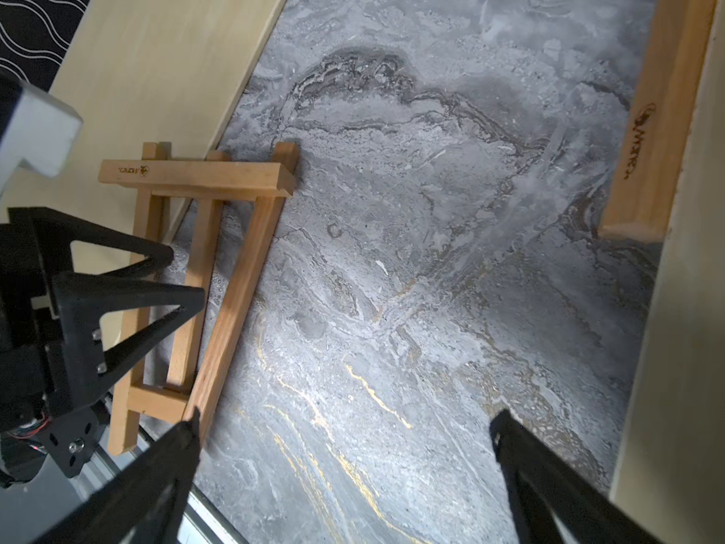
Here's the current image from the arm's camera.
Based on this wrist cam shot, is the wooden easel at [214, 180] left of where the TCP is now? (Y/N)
Y

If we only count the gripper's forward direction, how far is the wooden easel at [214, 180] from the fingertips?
0.200 metres

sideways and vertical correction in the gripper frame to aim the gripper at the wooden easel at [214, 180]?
0.119 metres to the left, 0.033 metres up

